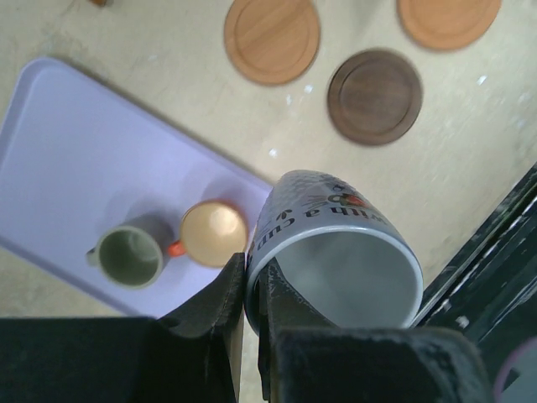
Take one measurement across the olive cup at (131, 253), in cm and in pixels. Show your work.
Physical span: about 7.6 cm
Opposite edges: (110, 279), (160, 220)
Span in pixels = sqrt((160 - 110)^2 + (279 - 220)^2) = 77 px
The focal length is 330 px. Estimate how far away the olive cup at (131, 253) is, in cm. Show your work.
Distance = focal length * physical span / span in pixels = 330 * 7.6 / 77 = 32.6 cm
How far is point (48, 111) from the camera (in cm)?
33.6
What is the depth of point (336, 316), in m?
0.154
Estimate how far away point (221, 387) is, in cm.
6.4
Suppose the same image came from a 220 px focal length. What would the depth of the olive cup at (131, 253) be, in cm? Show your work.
Distance = focal length * physical span / span in pixels = 220 * 7.6 / 77 = 21.7 cm
